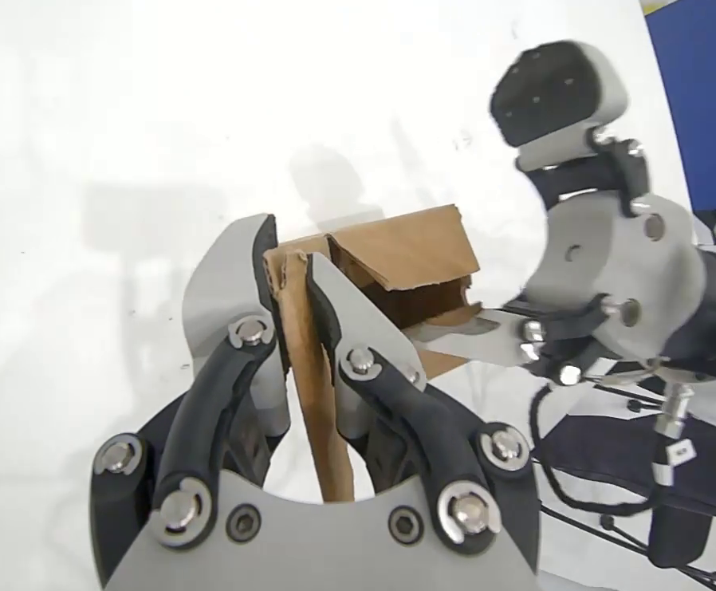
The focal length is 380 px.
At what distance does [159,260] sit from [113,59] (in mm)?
112

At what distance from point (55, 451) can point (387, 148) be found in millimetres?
272

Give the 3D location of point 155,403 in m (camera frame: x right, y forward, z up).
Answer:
(-0.110, 0.203, -0.059)

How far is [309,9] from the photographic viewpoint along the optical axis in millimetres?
237

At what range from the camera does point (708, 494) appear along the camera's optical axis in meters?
0.73

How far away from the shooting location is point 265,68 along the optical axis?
0.22 m

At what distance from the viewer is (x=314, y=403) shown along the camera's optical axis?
113 mm

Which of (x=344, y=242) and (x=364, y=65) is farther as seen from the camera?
(x=364, y=65)

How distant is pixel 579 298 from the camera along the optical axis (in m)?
0.17

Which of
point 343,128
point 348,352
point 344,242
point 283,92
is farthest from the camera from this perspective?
point 343,128

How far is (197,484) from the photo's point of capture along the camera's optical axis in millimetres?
62

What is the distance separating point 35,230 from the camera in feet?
0.55

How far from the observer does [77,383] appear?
182 millimetres

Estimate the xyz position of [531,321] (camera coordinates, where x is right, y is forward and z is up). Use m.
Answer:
(0.069, 0.159, -0.010)

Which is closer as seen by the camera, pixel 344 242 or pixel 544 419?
pixel 344 242

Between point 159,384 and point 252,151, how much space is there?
145 millimetres

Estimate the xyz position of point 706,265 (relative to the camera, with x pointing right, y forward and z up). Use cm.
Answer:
(15.4, 17.3, 1.3)

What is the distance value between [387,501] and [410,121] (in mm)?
279

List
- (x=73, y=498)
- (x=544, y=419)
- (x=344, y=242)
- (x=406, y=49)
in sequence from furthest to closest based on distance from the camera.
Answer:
(x=544, y=419) > (x=406, y=49) > (x=73, y=498) > (x=344, y=242)

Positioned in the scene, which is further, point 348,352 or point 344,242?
point 344,242

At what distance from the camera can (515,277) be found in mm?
353

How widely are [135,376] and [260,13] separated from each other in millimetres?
232

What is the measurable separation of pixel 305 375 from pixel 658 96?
627mm
